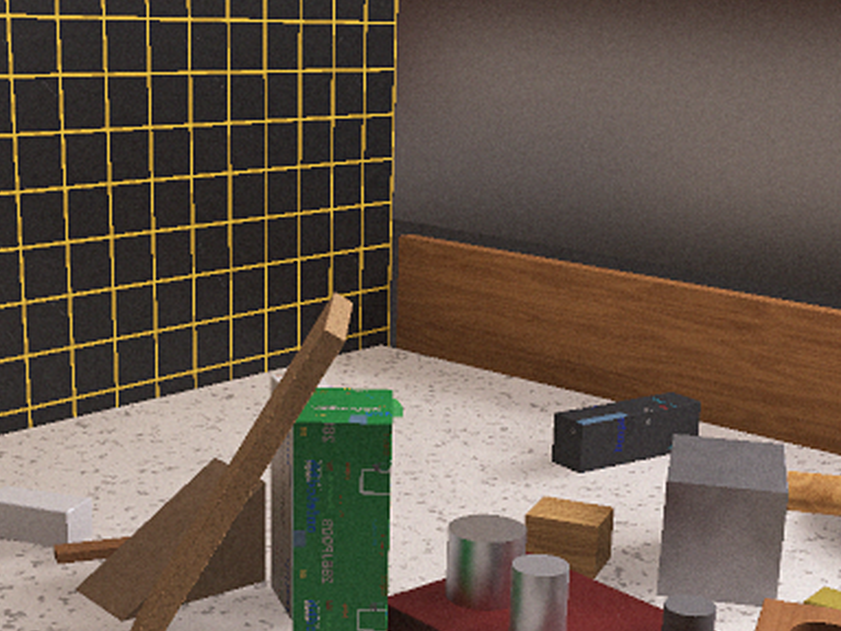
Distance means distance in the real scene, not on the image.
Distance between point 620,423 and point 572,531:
9.1 inches
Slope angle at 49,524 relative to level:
90 deg
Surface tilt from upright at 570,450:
1 deg
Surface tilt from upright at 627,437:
0 deg
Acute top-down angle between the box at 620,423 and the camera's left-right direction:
35 deg
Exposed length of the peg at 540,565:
1.8 inches
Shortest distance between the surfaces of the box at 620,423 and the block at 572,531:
6.2 inches
